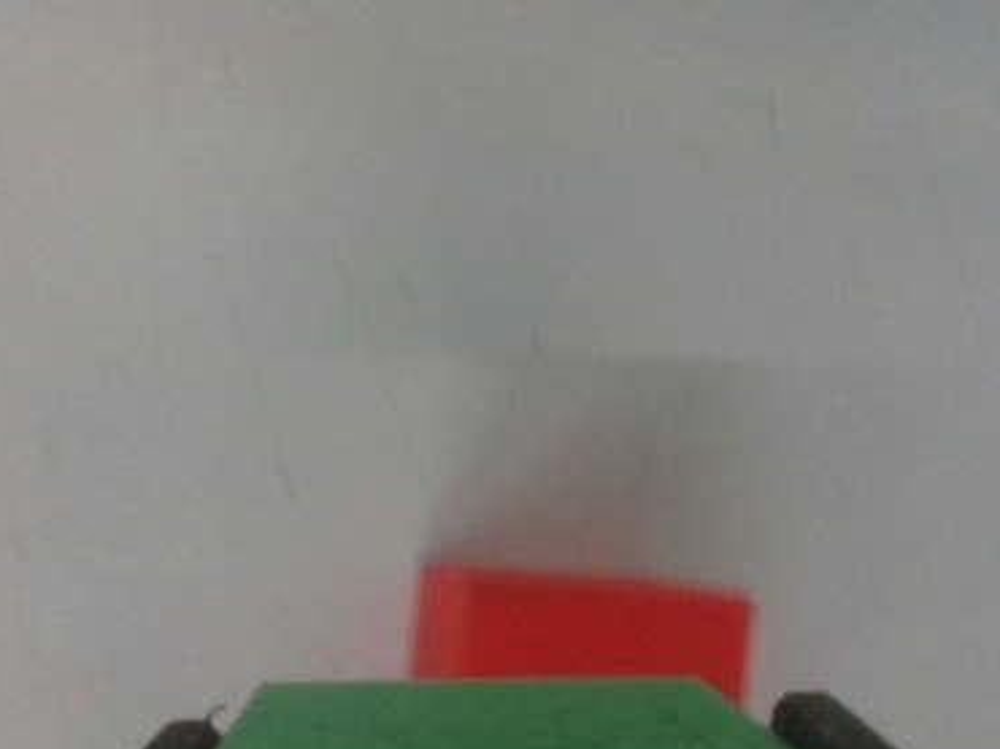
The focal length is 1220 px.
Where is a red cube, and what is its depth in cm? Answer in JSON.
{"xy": [512, 623], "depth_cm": 23.3}
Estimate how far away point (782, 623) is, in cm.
25.7
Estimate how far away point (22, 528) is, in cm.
23.2
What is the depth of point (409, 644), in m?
0.24
